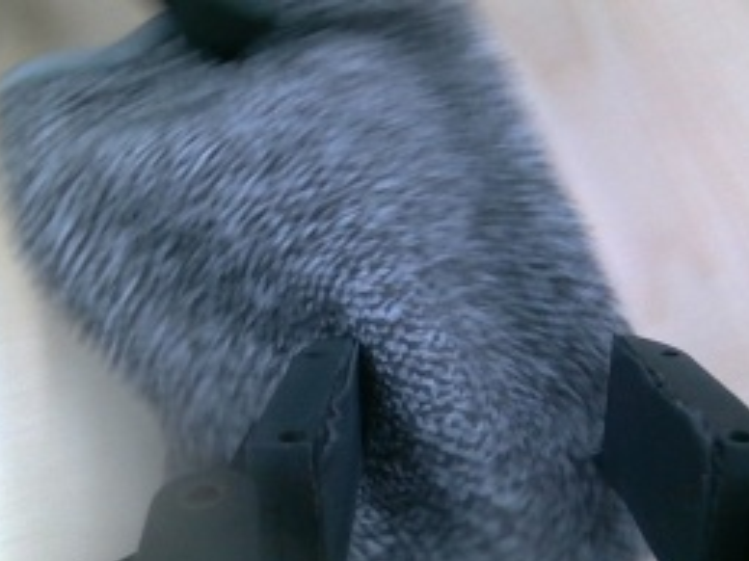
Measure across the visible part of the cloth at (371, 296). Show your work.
Real size ≈ 7.5 cm
Opposite edges: (154, 405), (568, 198)
Size in the image = √((568 - 154)² + (405 - 198)²) = 463 px
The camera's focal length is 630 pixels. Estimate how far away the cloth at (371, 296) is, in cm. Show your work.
Depth = focal length × real size / size in the image = 630 × 7.5 / 463 = 10.2 cm
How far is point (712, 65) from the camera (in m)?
0.191
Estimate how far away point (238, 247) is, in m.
0.095
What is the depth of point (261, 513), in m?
0.065
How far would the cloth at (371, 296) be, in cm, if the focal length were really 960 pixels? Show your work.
Depth = focal length × real size / size in the image = 960 × 7.5 / 463 = 15.6 cm
